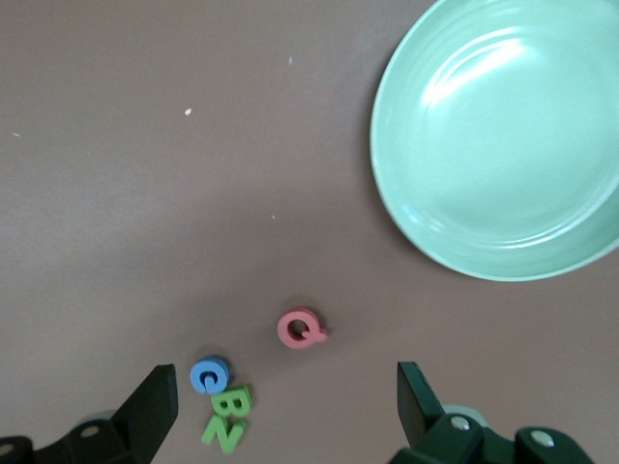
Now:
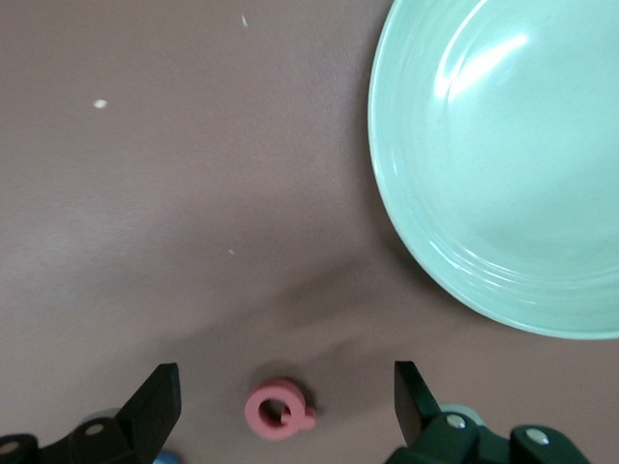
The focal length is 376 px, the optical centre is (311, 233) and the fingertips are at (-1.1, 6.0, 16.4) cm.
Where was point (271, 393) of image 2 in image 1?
[296, 316]
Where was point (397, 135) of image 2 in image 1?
[390, 142]
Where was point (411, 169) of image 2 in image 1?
[399, 166]
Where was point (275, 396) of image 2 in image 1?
[299, 318]
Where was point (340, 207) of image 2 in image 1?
[350, 188]
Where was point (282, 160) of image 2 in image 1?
[310, 156]
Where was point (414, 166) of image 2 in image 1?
[401, 163]
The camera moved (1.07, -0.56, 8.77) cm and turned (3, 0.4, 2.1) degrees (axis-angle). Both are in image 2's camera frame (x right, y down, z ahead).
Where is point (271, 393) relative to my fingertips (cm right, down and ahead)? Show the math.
Same point in image 1: (296, 316)
Lens distortion: small
Without the rotation = (296, 316) rotated by (-3, -0.4, -2.1) degrees = (297, 337)
Parallax in y = 337 − 393 = -56 px
Pixels from centre = 337 − 233 = 104 px
Depth = (focal length × move down − pixels from centre × move ahead) / parallax = (376 × (-0.56) − 104 × 8.77) / (-56) = (-210.56 − 912.08) / (-56) = -1122.64 / (-56) = 20.0 cm
Right of the camera = (x − centre x) × depth / focal length = (271 − 311) × 20.0 / 376 = -2.1 cm
Down from the camera = (y − centre y) × depth / focal length = (393 − 233) × 20.0 / 376 = 8.5 cm
Offset = (right, down, depth) − fingertips = (-2.1, 8.5, 20.0) − (-1.1, 6.0, 16.4) = (-1.0, 2.5, 3.6) cm
Between the fingers? no
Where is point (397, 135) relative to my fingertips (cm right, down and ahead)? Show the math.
Same point in image 1: (390, 142)
Lens distortion: small
Without the rotation = (390, 142) rotated by (-3, -0.4, -2.1) degrees = (383, 160)
Parallax in y = 160 − 135 = 25 px
Pixels from centre = 160 − 233 = -73 px
Depth = (focal length × move down − pixels from centre × move ahead) / parallax = (376 × (-0.56) − (-73) × 8.77) / 25 = (-210.56 − (-640.21)) / 25 = 429.65 / 25 = 17.2 cm
Right of the camera = (x − centre x) × depth / focal length = (397 − 311) × 17.2 / 376 = 3.9 cm
Down from the camera = (y − centre y) × depth / focal length = (135 − 233) × 17.2 / 376 = -4.5 cm
Offset = (right, down, depth) − fingertips = (3.9, -4.5, 17.2) − (-1.1, 6.0, 16.4) = (5.0, -10.5, 0.8) cm
Between the fingers? no
